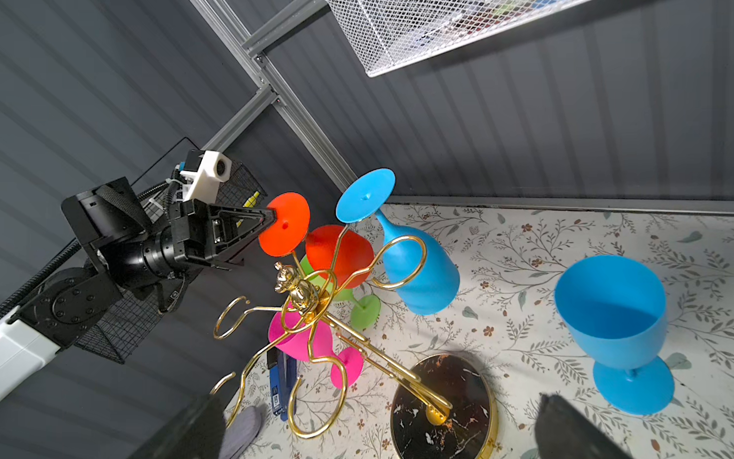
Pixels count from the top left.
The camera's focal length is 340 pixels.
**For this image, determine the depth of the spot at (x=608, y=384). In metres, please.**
approximately 0.385 metres

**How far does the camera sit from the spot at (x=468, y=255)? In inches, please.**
approximately 24.8 inches

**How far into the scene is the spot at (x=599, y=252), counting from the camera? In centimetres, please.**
approximately 48.7 centimetres

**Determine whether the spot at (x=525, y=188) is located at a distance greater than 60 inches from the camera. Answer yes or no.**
no

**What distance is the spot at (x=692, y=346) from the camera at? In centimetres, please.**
approximately 36.3 centimetres

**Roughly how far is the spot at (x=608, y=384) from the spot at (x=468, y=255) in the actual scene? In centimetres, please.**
approximately 28.9 centimetres

